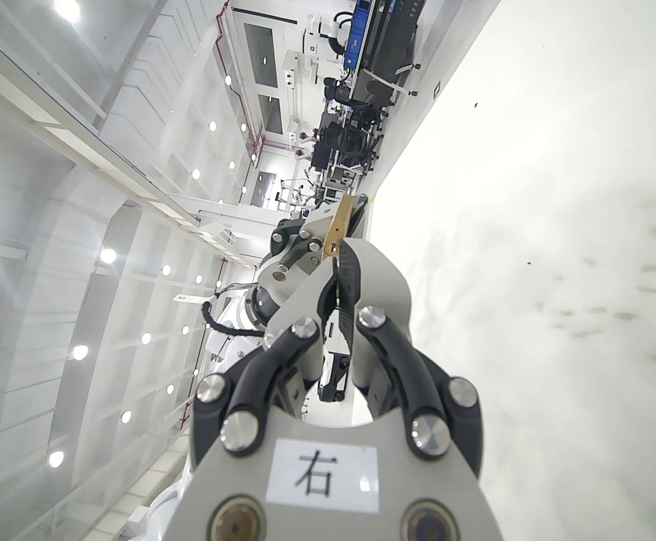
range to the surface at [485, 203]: 23 cm
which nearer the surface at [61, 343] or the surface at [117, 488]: the surface at [61, 343]
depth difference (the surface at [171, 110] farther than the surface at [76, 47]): 134 cm
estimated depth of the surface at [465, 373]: 23 cm
